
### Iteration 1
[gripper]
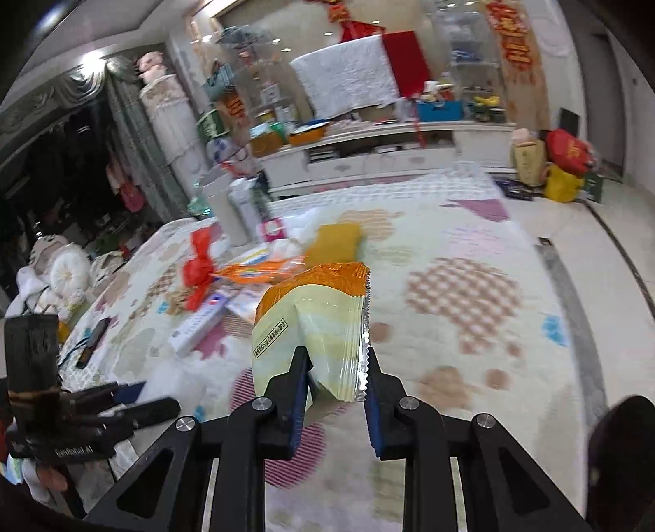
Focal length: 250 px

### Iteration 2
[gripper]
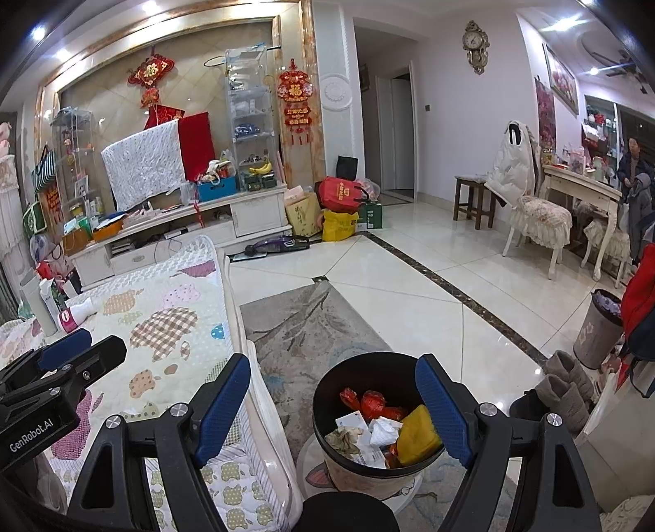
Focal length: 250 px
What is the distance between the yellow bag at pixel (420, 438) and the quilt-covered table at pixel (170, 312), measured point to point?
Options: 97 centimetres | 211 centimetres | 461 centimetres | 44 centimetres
44 centimetres
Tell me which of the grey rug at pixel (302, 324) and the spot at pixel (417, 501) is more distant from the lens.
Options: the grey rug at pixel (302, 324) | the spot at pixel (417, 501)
the grey rug at pixel (302, 324)
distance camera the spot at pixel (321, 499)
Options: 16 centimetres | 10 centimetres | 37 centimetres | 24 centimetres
16 centimetres
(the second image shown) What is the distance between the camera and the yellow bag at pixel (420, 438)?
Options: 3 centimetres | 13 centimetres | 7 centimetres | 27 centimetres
27 centimetres
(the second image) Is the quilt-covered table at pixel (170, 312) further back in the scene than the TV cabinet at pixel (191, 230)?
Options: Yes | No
No
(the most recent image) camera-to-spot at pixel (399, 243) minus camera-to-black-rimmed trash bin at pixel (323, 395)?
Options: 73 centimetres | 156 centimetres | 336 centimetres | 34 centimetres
156 centimetres
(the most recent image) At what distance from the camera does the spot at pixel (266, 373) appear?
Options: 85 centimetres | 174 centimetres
85 centimetres
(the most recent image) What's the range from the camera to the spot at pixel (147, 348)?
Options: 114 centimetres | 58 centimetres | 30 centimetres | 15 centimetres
30 centimetres
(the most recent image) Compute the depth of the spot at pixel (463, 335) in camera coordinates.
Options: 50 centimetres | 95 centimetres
95 centimetres
